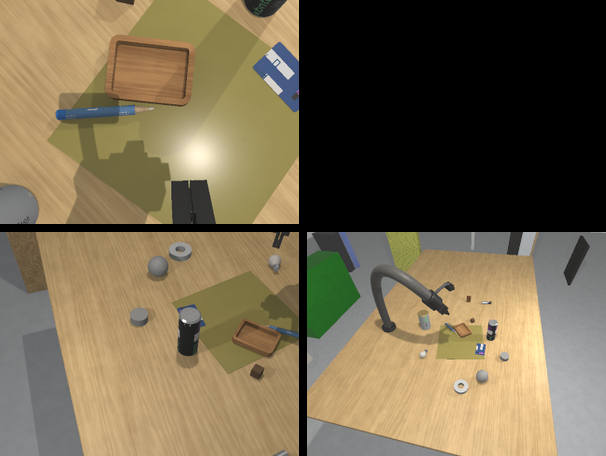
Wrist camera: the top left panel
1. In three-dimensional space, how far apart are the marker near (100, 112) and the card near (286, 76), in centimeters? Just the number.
25.4
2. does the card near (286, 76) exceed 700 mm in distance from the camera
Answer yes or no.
No
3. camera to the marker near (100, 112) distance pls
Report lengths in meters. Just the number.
0.334
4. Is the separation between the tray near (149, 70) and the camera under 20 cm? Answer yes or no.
No
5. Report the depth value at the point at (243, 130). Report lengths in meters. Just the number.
0.337
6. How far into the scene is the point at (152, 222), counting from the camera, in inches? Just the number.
13.0
